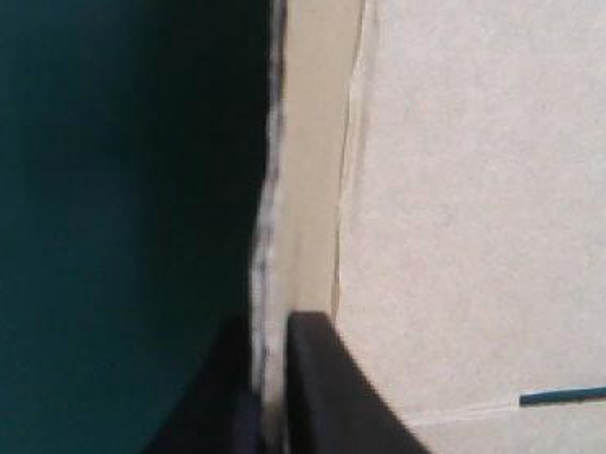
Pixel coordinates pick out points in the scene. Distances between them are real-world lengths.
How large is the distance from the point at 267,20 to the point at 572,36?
71 millimetres

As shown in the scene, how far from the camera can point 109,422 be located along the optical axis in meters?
0.204

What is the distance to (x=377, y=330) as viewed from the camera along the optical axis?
0.670ft

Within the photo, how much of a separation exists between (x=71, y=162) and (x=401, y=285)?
8.5 cm

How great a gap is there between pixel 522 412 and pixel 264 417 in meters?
0.148

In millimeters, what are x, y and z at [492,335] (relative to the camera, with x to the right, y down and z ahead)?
(49, 28, 213)

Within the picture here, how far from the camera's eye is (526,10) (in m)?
0.180

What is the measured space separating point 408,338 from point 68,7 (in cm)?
11.5

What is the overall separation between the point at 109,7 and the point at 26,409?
100mm

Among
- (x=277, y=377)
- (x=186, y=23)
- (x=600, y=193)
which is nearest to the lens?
(x=277, y=377)

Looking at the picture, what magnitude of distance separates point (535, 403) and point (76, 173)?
0.138 m

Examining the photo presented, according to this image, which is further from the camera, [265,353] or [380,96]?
[380,96]

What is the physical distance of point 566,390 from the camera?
8.95 inches

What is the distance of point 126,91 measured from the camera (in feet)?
0.565

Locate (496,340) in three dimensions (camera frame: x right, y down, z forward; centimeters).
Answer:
(5.0, 2.9, 21.5)

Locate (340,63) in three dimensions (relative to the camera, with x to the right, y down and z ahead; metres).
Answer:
(0.008, -0.034, 0.165)

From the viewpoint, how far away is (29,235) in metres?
0.180

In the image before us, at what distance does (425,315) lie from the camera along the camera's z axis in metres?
0.206

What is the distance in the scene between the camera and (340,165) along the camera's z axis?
0.180 meters

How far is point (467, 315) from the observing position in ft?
0.686

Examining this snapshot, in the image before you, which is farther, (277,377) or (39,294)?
(39,294)

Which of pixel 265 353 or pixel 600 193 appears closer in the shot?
pixel 265 353

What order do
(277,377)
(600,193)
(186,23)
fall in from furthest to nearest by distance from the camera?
(600,193) > (186,23) > (277,377)
